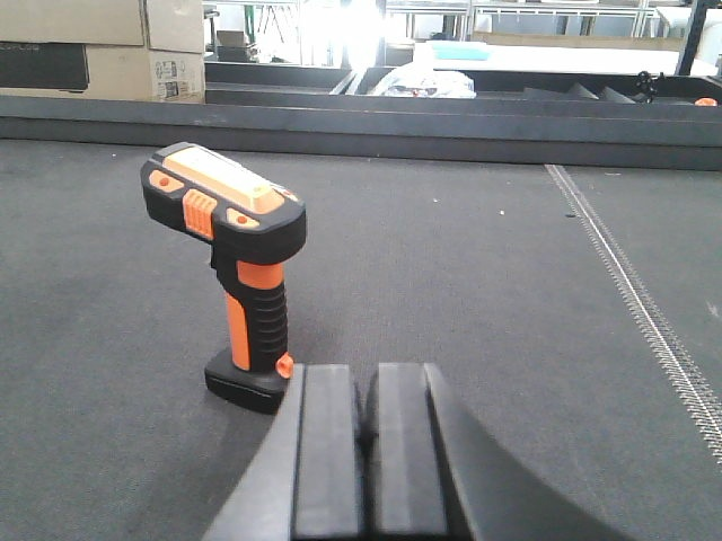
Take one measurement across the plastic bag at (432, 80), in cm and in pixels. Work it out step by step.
Physical span ≈ 27.1 cm
Opposite edges: (382, 78), (473, 82)
Span in the image = √((473 − 382)² + (82 − 78)²) = 91 px
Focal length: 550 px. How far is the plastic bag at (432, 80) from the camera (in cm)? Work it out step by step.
Depth = focal length × physical span / span in the image = 550 × 27.1 / 91 = 163.8 cm
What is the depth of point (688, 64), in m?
1.819
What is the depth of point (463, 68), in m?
1.890
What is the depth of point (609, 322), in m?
0.531
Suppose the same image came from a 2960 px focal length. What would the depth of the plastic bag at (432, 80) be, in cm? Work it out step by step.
Depth = focal length × physical span / span in the image = 2960 × 27.1 / 91 = 881.5 cm
